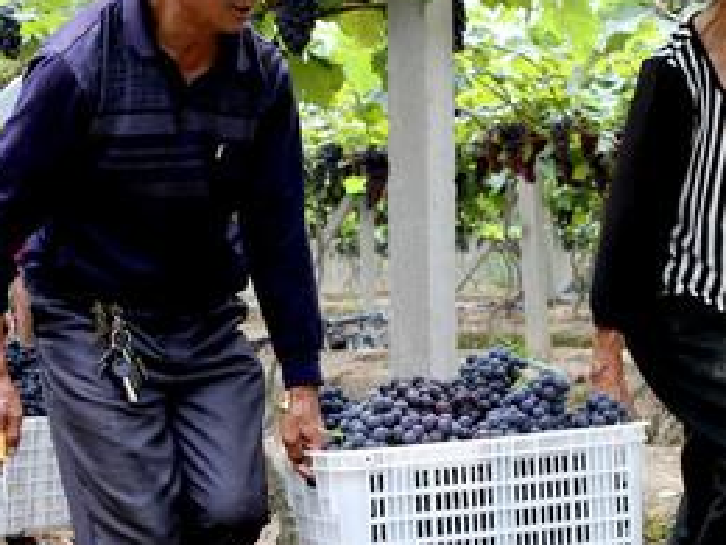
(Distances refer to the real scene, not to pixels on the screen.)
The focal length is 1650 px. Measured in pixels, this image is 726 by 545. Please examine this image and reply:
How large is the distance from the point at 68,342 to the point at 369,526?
717 millimetres

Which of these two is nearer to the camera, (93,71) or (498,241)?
(93,71)

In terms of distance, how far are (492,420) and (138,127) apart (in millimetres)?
904

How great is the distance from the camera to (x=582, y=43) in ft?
19.9

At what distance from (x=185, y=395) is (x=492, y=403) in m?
0.63

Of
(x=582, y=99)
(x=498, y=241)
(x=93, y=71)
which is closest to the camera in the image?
(x=93, y=71)

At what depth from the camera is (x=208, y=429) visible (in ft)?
10.8

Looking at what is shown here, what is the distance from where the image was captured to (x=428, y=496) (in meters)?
3.16

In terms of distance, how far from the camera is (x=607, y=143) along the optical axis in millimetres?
13294

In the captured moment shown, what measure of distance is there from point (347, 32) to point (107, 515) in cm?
228

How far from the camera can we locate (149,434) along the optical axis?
3.22 m

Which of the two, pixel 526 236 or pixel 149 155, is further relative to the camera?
pixel 526 236

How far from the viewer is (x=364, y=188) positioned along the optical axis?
737 inches

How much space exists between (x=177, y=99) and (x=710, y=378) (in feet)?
4.18

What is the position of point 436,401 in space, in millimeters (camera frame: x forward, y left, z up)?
(3369, -151, -263)

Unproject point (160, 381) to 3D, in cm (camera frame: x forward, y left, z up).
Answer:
(328, 41, -22)

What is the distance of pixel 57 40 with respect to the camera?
10.5 feet

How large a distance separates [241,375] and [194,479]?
0.85 feet

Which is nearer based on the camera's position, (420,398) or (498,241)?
(420,398)

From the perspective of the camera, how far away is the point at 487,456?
3.20m

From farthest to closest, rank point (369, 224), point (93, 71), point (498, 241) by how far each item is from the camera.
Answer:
point (498, 241), point (369, 224), point (93, 71)

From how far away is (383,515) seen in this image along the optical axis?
3.12 metres

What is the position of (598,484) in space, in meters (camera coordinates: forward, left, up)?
(3.34, -0.48, -0.43)
